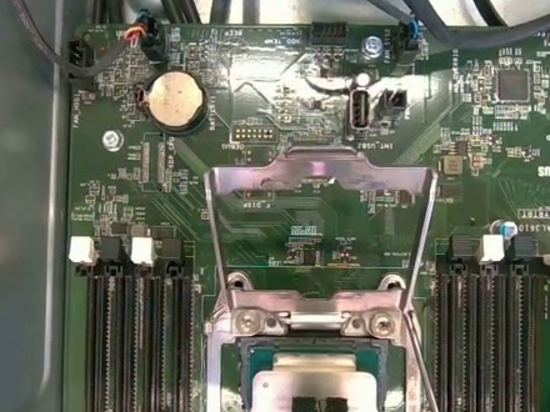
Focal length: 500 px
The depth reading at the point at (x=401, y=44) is seventeen centimetres.
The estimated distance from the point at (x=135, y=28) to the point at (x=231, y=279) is nine centimetres.
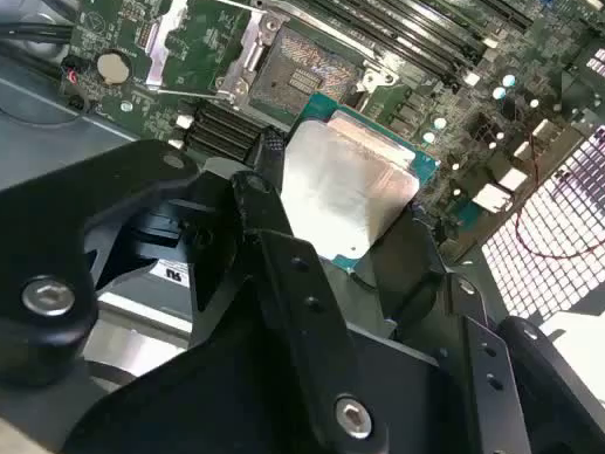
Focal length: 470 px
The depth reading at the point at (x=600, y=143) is twenty-seven centimetres.
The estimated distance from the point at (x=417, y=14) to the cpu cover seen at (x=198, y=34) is thirteen centimetres.
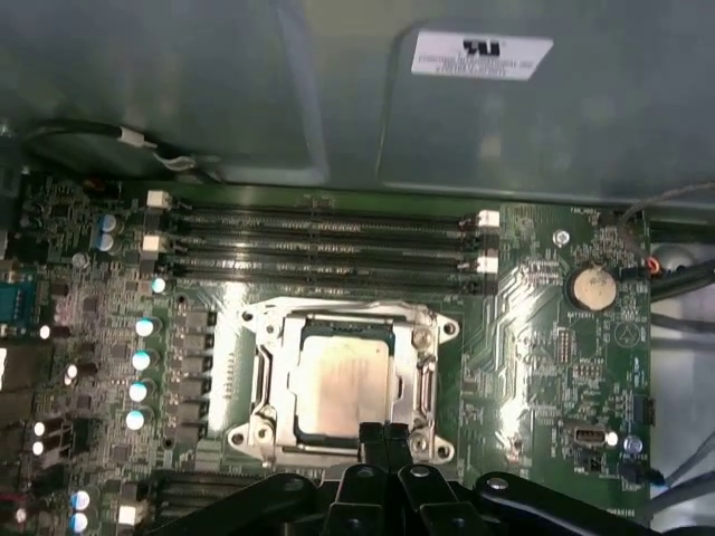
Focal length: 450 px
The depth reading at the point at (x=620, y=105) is twelve centimetres.
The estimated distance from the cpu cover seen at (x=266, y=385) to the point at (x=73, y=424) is nine centimetres.
